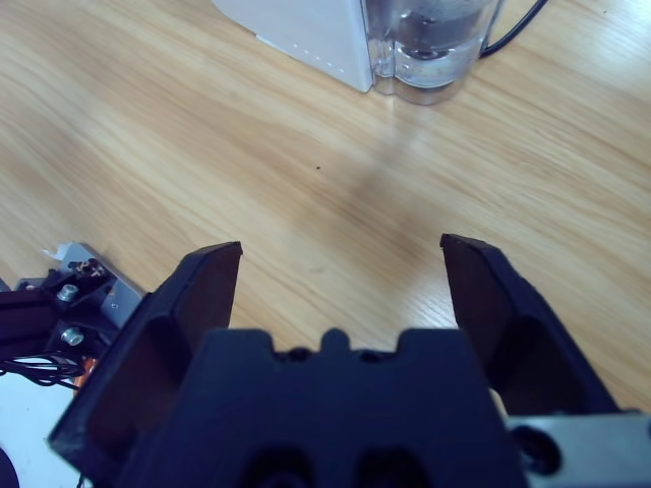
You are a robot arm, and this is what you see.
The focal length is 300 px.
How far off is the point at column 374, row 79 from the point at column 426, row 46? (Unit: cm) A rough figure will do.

7 centimetres.

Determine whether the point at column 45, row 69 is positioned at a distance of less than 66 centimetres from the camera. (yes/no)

Yes.

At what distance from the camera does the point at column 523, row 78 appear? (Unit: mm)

237 millimetres.

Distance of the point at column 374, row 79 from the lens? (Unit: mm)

246 millimetres.

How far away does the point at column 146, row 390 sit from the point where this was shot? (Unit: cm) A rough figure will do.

7 centimetres.

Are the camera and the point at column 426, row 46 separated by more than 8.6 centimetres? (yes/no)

Yes.

